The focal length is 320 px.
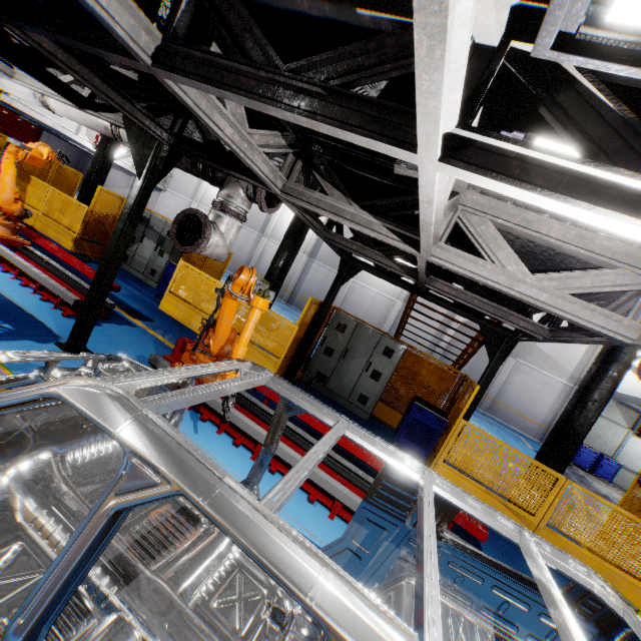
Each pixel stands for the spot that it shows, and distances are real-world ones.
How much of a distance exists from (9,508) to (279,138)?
394cm

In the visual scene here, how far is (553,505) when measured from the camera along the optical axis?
592cm

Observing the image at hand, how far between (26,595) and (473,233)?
14.2 feet

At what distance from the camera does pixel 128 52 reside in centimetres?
224

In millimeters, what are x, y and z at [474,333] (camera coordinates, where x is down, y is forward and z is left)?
(833, 21312, -10223)

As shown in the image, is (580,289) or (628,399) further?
(628,399)

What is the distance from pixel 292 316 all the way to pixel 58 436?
1800 cm

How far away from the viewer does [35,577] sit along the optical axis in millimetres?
1887

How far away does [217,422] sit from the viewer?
4836mm

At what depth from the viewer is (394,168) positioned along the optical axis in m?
3.62

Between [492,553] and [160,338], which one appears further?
[160,338]

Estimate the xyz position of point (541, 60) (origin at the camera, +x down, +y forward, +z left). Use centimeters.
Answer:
(-118, 146, -100)

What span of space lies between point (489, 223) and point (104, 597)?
13.9 feet

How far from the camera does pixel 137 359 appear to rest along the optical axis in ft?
18.6

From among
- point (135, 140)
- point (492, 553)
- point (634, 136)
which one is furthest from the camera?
point (492, 553)

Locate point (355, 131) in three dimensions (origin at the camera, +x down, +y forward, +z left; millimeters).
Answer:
(-981, 1666, -180)

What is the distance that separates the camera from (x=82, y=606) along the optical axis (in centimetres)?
186

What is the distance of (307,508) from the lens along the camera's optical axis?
4.11m

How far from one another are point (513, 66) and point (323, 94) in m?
0.92

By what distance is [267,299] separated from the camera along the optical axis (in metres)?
4.30

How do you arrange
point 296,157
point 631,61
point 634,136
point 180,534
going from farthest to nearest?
point 296,157, point 180,534, point 634,136, point 631,61

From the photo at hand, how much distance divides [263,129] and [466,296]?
3.87m

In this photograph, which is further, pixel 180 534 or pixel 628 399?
pixel 628 399
